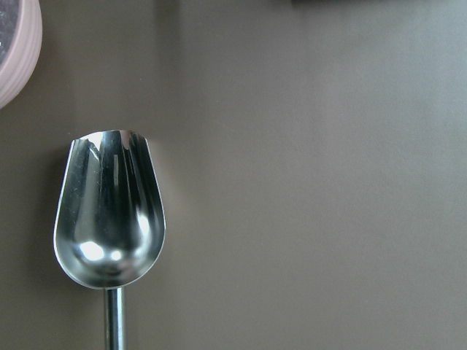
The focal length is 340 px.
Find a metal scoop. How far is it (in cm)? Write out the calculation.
Position in the image: (109, 219)
Edge pixels: (54, 230), (162, 247)
Apparent span = sqrt((162 - 54)^2 + (247 - 230)^2) = 109 px
Physical span: about 9.8 cm
Distance from the camera = focal length * physical span / apparent span = 340 * 9.8 / 109 = 30.6 cm
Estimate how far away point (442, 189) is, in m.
0.37
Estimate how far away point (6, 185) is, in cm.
33.6
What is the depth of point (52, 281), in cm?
33.9
